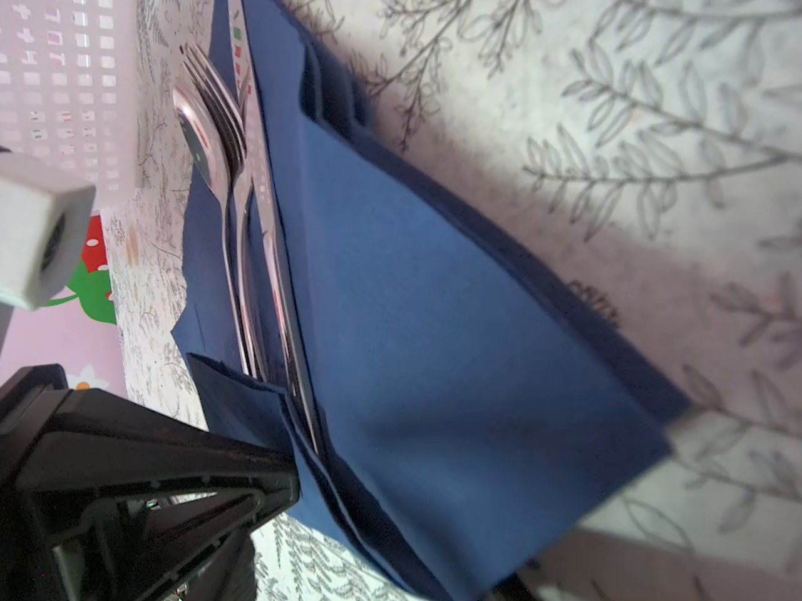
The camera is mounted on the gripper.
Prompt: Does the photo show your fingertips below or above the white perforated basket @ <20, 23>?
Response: Below.

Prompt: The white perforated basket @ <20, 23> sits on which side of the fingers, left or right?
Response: Left.

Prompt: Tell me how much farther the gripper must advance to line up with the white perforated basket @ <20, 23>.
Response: 21 cm.

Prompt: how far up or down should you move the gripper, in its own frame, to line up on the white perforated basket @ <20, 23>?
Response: 12 cm up.

